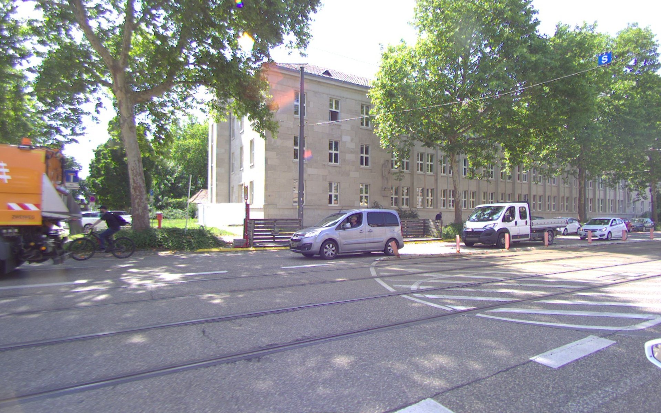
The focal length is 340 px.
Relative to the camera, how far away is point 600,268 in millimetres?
9404

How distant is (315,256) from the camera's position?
1168 cm

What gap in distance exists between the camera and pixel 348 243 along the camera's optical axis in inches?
468

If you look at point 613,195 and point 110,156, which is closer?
point 110,156

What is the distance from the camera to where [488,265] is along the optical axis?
9.84 m

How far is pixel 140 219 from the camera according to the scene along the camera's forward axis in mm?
14098

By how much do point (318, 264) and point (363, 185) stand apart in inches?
887

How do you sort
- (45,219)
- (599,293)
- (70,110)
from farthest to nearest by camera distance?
(70,110) → (45,219) → (599,293)

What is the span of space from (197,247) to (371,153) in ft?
67.7

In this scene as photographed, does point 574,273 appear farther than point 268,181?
No

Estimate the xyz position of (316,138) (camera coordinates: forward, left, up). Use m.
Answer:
(28.68, 1.37, 5.76)

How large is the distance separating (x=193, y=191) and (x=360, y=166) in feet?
128

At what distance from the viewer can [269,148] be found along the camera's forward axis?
26.7m

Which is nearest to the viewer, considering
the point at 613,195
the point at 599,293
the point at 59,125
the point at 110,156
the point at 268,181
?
the point at 599,293

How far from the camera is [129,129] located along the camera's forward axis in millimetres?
13914

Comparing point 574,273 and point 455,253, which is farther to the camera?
point 455,253

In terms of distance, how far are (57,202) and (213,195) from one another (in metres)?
29.2

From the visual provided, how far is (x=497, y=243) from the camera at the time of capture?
16.2m

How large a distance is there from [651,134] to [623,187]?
25939 millimetres

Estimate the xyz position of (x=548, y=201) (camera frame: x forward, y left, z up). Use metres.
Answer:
(46.37, -29.42, 0.99)

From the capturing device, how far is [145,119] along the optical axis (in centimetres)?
2009

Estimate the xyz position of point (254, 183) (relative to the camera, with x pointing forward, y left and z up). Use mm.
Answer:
(28078, 6457, 1983)

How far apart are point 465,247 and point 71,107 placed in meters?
18.0
